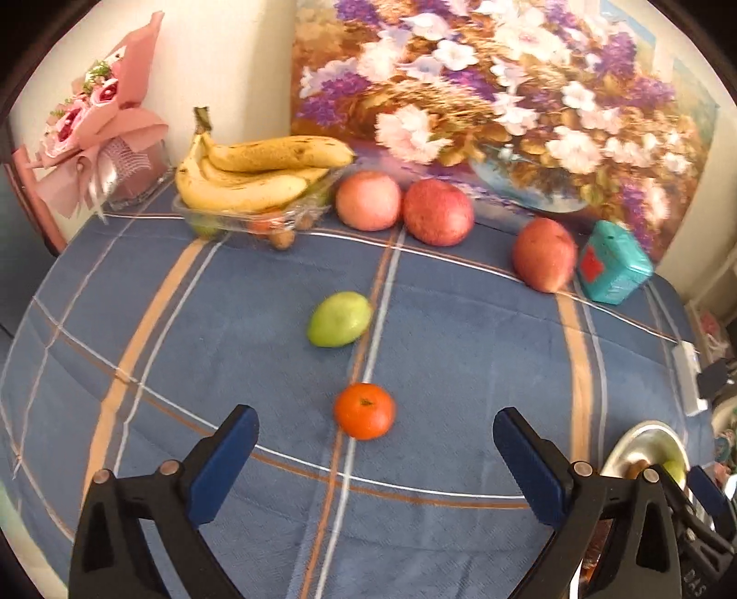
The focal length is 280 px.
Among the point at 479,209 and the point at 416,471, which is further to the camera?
the point at 479,209

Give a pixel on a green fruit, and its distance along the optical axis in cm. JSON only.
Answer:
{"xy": [340, 318], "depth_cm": 21.3}

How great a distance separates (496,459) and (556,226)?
0.243 metres

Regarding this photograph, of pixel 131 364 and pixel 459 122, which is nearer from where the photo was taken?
pixel 131 364

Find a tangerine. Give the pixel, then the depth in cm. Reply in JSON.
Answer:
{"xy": [364, 410], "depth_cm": 17.7}

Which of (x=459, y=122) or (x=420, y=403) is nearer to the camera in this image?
(x=420, y=403)

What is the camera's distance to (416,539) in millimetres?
156

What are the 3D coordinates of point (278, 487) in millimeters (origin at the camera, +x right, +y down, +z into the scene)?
(-67, 116, 170)

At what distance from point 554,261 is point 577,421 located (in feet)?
0.527

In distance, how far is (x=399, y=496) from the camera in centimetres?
17.3

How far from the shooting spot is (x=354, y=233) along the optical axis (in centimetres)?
30.5

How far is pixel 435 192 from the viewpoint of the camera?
268mm

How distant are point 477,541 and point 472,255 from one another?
0.284m

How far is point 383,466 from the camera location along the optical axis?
0.185 meters

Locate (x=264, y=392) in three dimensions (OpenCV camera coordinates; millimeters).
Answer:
(-85, 54, 207)

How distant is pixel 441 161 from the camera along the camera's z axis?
0.291 m

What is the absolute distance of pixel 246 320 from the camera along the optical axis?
0.781ft

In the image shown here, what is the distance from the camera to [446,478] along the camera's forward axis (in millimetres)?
181
